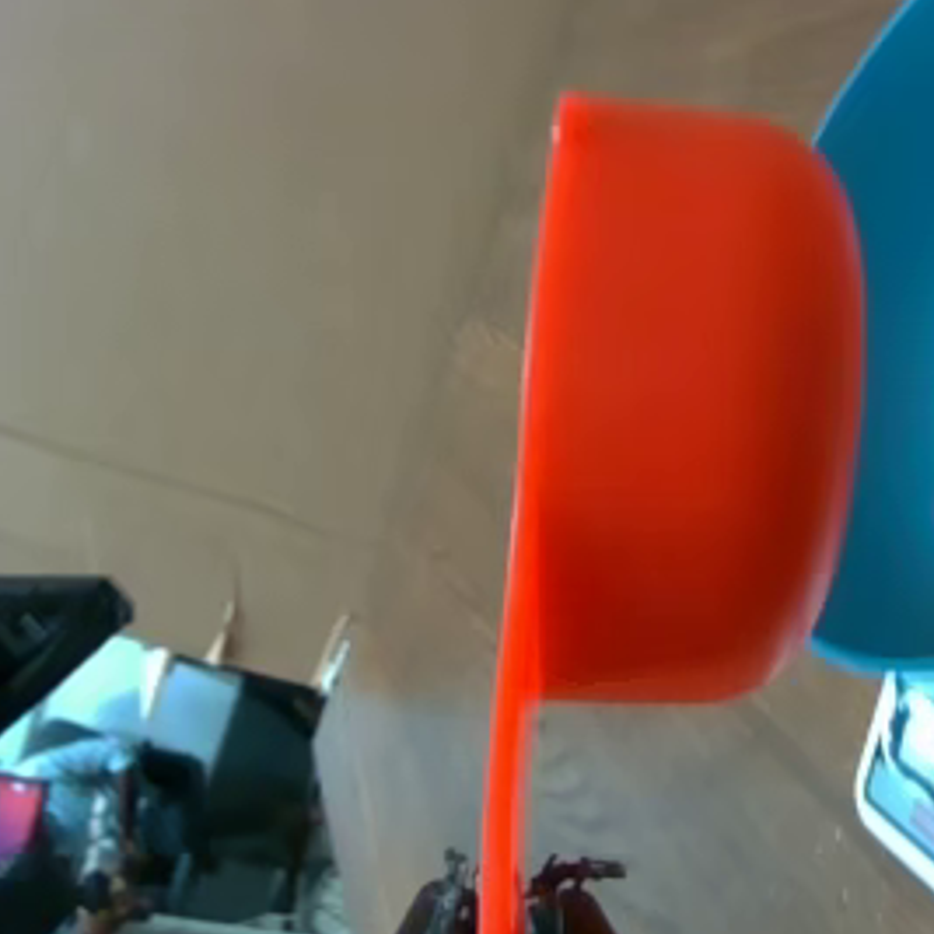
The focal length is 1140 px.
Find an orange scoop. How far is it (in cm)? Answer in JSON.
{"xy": [697, 309], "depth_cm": 9.9}
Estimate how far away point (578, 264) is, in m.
0.098
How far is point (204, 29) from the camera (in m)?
0.844
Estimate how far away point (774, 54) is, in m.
0.574
